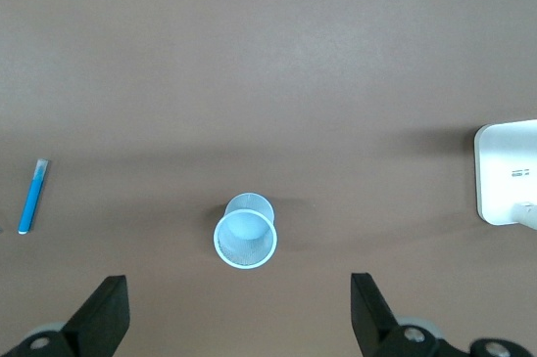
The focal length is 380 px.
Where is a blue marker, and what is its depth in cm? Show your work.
Location: (41, 165)
Edges: (22, 234), (43, 160)
Size in the image = √((43 - 22)² + (234 - 160)²) = 77 px
Physical size ≈ 13.1 cm
Depth = focal length · physical size / size in the image = 380 · 13.1 / 77 = 64.6 cm
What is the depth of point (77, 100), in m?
0.608
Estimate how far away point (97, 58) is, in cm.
59.9
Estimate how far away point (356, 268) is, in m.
0.645
